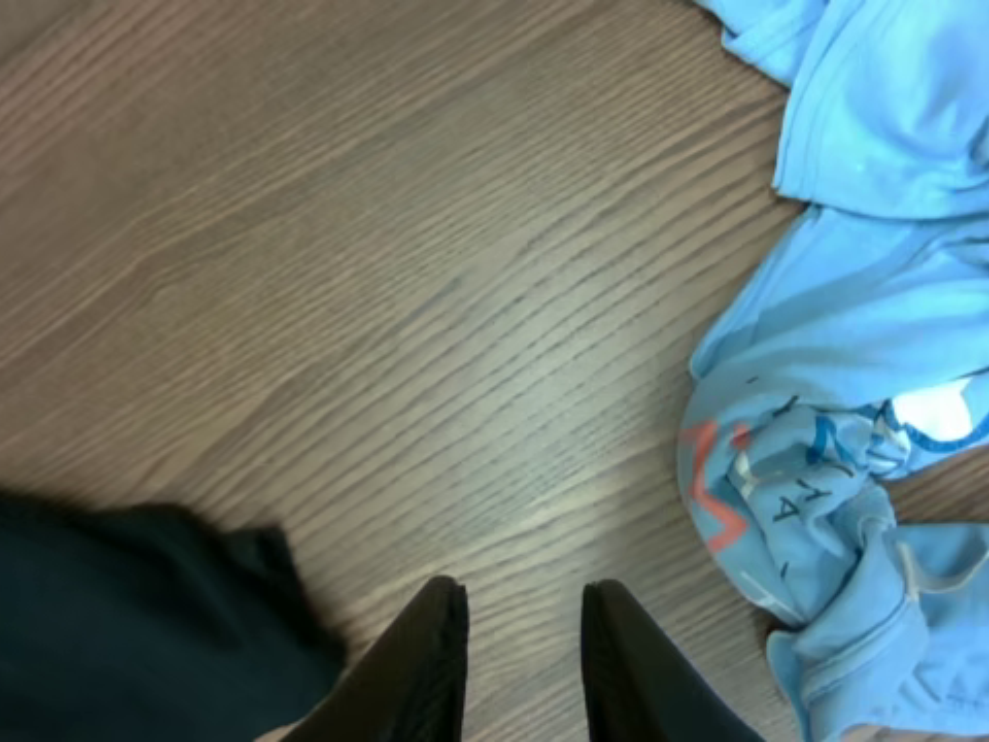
For the next grasp on the cloth near (x=961, y=308), shift left or shift right? -> right
Ignoring left-right and up-down, how far ahead of the fingers along the gripper's pointing direction is the cloth near (x=961, y=308), in cm? -> 19.9
